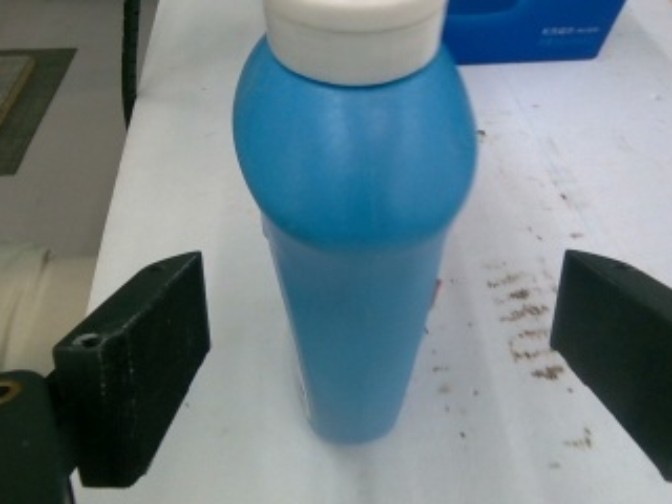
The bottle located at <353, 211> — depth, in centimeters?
8.3 cm
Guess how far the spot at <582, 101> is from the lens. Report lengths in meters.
0.350 m
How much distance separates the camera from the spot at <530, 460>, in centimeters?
20.0 cm
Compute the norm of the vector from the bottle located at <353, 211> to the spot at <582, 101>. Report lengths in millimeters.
345 mm
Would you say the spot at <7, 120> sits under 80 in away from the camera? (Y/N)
Y
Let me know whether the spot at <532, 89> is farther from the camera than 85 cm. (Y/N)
N
